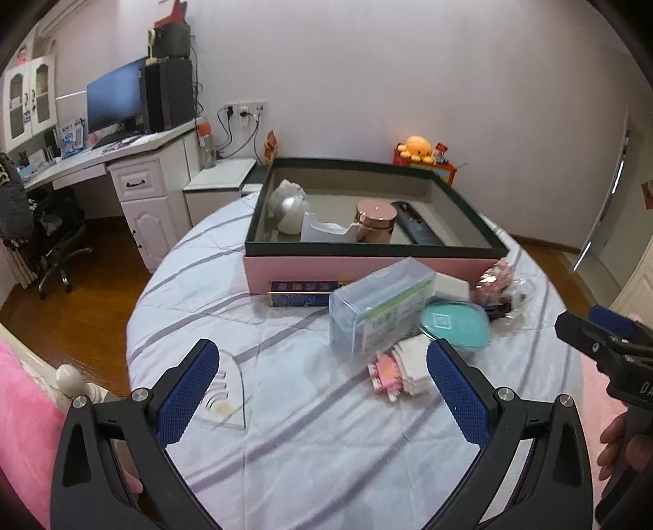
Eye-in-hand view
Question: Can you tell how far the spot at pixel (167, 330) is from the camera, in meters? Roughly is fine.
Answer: roughly 0.19m

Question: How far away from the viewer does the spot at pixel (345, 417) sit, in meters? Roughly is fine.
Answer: roughly 0.15m

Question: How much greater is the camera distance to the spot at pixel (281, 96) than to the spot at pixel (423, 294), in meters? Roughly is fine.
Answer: roughly 0.92m

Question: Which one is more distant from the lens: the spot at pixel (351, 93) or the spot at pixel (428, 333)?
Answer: the spot at pixel (351, 93)

